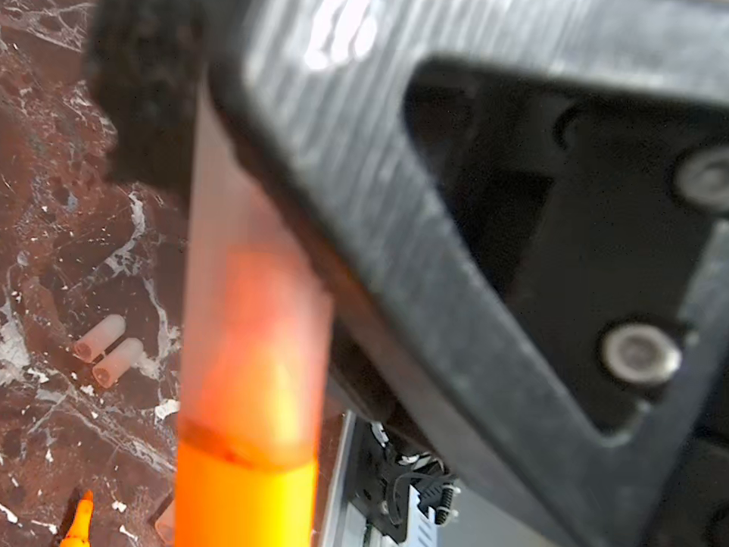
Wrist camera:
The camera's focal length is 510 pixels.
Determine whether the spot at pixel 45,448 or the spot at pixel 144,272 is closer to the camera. The spot at pixel 45,448 is nearer.
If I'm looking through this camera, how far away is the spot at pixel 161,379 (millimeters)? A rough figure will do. The depth is 335 millimetres.
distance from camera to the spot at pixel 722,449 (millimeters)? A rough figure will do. It's 80 millimetres away.
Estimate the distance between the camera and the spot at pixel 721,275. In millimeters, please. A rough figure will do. Looks like 74 millimetres.
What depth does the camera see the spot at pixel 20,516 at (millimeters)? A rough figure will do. 219 millimetres.
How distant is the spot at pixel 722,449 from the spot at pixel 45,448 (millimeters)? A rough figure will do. approx 282 millimetres
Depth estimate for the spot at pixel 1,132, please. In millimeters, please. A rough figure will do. 320 millimetres from the camera.
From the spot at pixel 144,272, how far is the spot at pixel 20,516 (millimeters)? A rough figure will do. About 191 millimetres apart.
